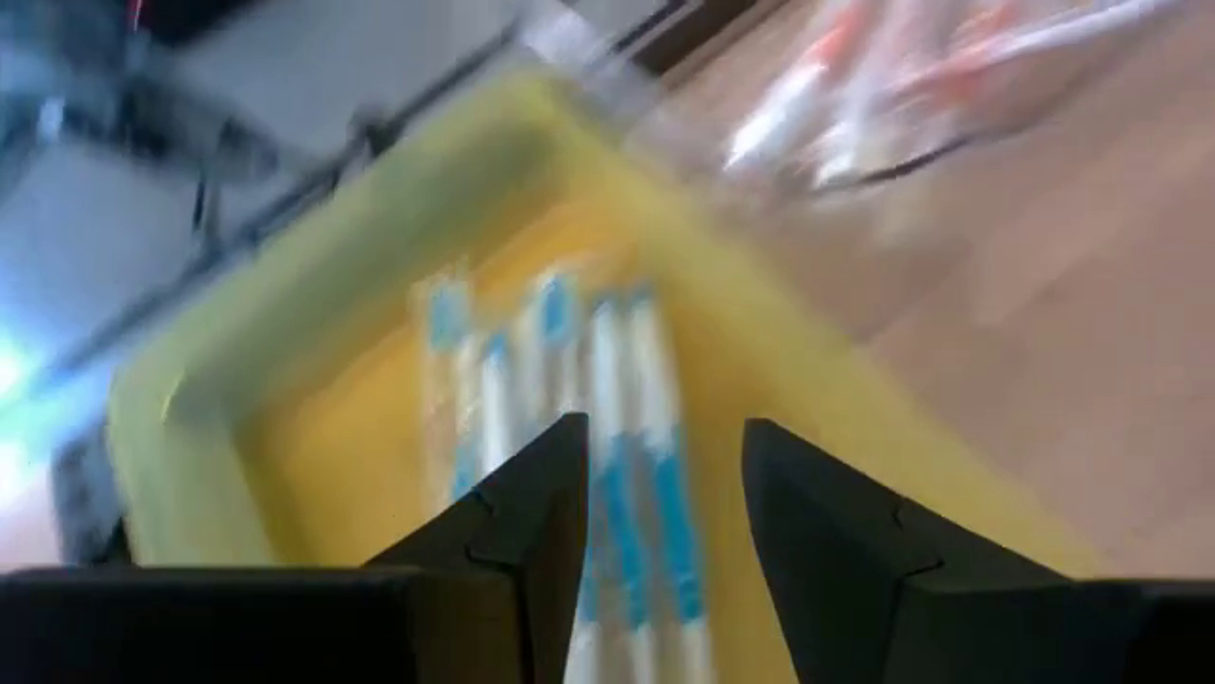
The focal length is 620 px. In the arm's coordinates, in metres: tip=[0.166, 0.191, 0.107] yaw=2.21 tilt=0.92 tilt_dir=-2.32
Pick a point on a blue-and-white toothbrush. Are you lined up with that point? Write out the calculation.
Blue-and-white toothbrush: at (659, 430)
Spot straight below the gripper: (716, 569)
Error right in the image ≈ -0.014 m
Error up in the image ≈ 0.040 m
Image right, in the arm's axes = (cos(yaw), sin(yaw)) = (cos(2.21), sin(2.21)) = (-0.597, 0.803)
Image up, in the arm's axes = (-sin(yaw), cos(yaw)) = (-0.803, -0.597)
Move = error right × image right + error up × image up = -0.014 × (-0.597, 0.803) + 0.040 × (-0.803, -0.597) = (-0.024, -0.035) m
New position = tip + move = (0.166, 0.191) + (-0.024, -0.035) = (0.142, 0.156) m
Distance to move = √((-0.024)² + (-0.035)²) = 0.042 m
Lined up (within 0.02 m)? 0.042 ≥ 0.02, so no
